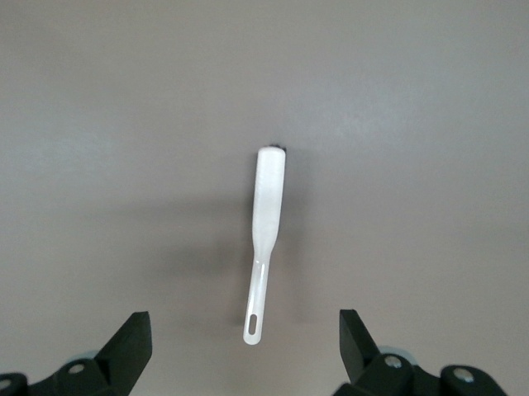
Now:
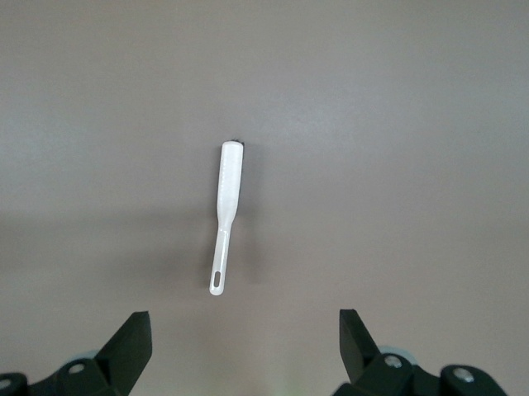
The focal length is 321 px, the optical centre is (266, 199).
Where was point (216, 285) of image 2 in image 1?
[251, 332]
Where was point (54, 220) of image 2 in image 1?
[65, 243]
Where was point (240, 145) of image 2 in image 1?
[282, 152]
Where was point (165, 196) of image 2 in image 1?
[190, 216]
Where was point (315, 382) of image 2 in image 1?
out of view
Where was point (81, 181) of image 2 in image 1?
[93, 198]
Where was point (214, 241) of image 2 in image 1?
[249, 270]
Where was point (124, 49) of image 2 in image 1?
[138, 38]
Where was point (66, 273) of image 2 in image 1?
[79, 304]
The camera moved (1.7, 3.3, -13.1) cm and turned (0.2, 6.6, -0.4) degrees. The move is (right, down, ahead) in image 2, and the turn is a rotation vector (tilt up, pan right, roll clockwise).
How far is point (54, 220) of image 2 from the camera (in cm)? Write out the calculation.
Match in image 1: (65, 243)
Lens distortion: small
Corrected for the turn = (65, 243) rotated by (-0.2, -6.6, 0.4) degrees = (9, 246)
Disparity in x = 9 - 54 = -45 px
Pixels from centre = 9 - 266 = -257 px
Depth = (focal length * move right - pixels from centre * move ahead) / disparity = (321 * 1.7 - (-257) * (-13.1)) / (-45) = (545.7 - 3366.7) / (-45) = -2821 / (-45) = 62.7 cm
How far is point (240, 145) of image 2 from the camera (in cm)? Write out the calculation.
Match in image 1: (282, 152)
Lens distortion: small
Corrected for the turn = (282, 152) rotated by (-0.2, -6.6, 0.4) degrees = (245, 153)
Disparity in y = 153 - 145 = 8 px, too small to triangulate
Depth ≈ 57.7 cm
